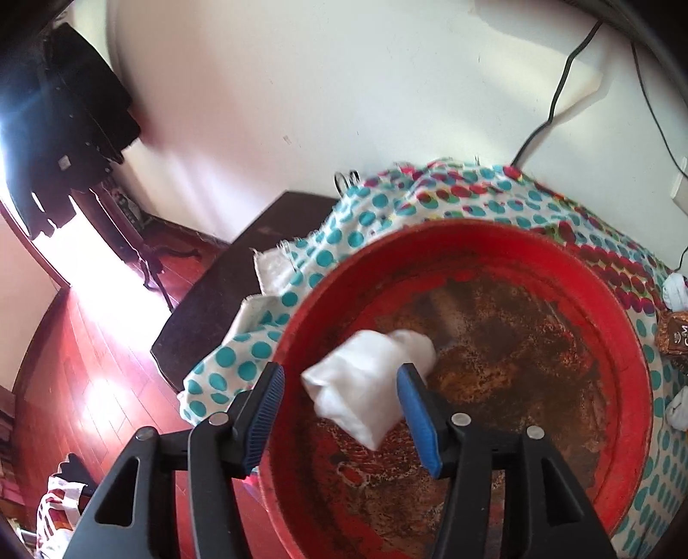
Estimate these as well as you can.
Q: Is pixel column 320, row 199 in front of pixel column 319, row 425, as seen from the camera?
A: No.
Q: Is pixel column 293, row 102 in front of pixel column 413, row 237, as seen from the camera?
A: No.
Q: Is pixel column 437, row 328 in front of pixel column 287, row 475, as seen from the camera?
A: No.
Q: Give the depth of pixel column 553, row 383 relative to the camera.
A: About 15.2 cm.
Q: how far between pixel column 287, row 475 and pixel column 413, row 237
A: About 20.1 cm.
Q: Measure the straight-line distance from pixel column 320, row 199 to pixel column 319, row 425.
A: About 50.1 cm.
